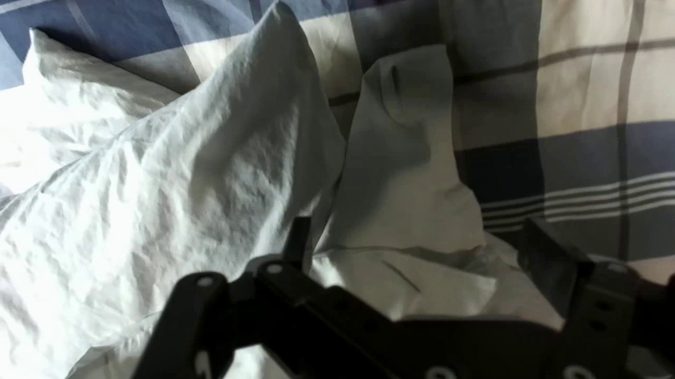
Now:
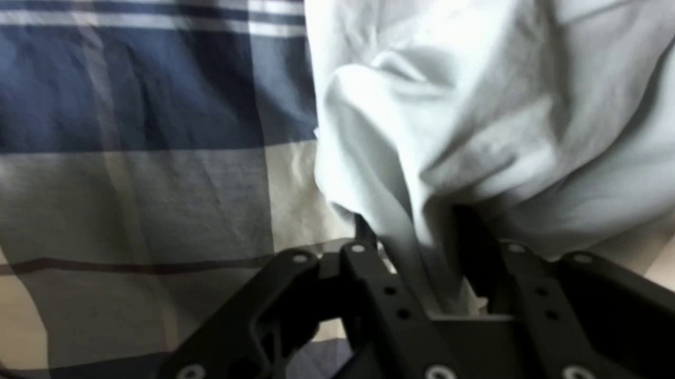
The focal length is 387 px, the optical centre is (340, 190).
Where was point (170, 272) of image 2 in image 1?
[467, 83]
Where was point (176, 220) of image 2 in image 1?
[476, 38]
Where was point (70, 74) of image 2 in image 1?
out of view
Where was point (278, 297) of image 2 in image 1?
on the gripper
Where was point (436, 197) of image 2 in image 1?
out of view
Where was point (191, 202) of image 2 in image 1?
[487, 21]
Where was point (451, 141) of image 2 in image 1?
out of view
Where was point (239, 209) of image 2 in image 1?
[520, 22]
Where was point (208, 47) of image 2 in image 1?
out of view
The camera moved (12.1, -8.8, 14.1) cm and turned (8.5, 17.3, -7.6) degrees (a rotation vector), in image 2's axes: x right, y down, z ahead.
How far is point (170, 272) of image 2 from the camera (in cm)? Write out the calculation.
In image 1: (467, 83)
Lens distortion: small
With the camera's turn undone = (467, 83) rotated by (-8.5, -17.3, 7.6) degrees = (353, 156)
Disparity in x = 353 - 170 = 183 px
Pixels from centre = 353 - 340 = 13 px
Depth = (focal length * move right - pixels from centre * move ahead) / disparity = (387 * 12.1 - 13 * 14.1) / 183 = (4682.7 - 183.3) / 183 = 4499.4 / 183 = 24.6 cm
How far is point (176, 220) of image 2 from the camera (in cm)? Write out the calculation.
In image 1: (476, 38)
Lens distortion: small
With the camera's turn undone = (476, 38) rotated by (-8.5, -17.3, 7.6) degrees = (364, 118)
Disparity in x = 364 - 176 = 188 px
Pixels from centre = 364 - 340 = 24 px
Depth = (focal length * move right - pixels from centre * move ahead) / disparity = (387 * 12.1 - 24 * 14.1) / 188 = (4682.7 - 338.4) / 188 = 4344.3 / 188 = 23.1 cm
